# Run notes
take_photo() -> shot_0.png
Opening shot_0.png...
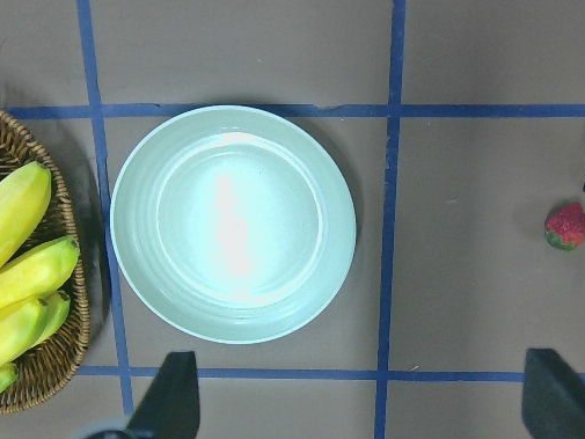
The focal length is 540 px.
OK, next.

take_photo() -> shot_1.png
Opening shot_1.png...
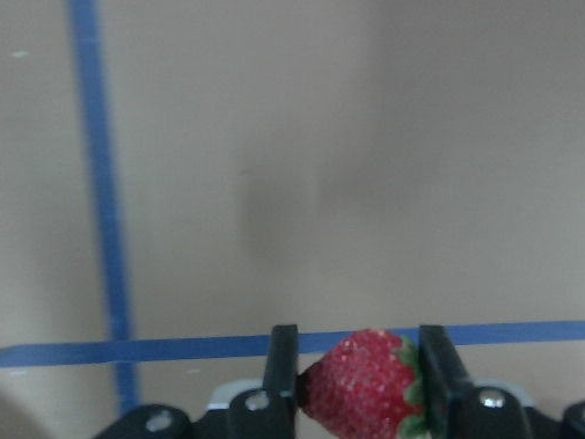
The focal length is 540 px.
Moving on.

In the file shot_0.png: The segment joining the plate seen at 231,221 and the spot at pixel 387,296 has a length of 15 cm.
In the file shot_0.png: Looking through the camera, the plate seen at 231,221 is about 45 cm away.
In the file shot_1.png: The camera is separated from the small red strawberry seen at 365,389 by 13 cm.
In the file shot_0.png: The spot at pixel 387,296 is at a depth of 47 cm.
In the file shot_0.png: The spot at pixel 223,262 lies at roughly 46 cm from the camera.
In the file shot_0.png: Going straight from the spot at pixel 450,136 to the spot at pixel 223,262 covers 21 cm.
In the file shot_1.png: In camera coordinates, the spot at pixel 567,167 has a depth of 22 cm.
